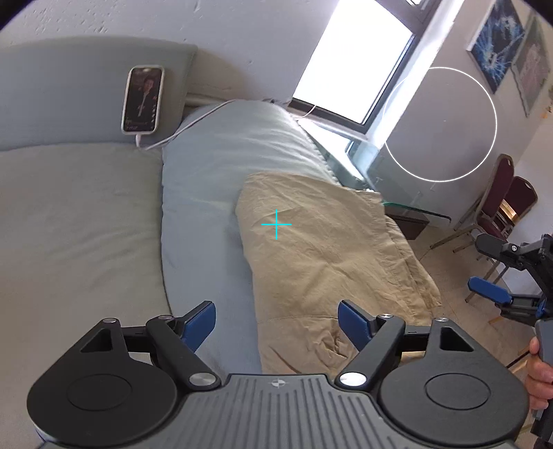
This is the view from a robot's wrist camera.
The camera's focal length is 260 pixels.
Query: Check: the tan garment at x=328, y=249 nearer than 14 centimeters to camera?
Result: no
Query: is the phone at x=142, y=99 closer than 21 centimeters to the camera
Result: no
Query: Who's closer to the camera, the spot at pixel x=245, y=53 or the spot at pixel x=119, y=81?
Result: the spot at pixel x=119, y=81
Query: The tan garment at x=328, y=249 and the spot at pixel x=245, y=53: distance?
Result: approximately 64.2 centimeters
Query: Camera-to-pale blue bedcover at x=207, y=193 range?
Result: approximately 35.7 centimeters
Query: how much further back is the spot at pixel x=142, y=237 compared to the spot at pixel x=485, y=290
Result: approximately 10.5 centimeters
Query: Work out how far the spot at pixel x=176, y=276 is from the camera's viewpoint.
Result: approximately 28.5 centimeters
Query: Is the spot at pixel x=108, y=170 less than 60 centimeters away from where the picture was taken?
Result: yes
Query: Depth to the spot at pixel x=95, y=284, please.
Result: approximately 23.5 centimeters
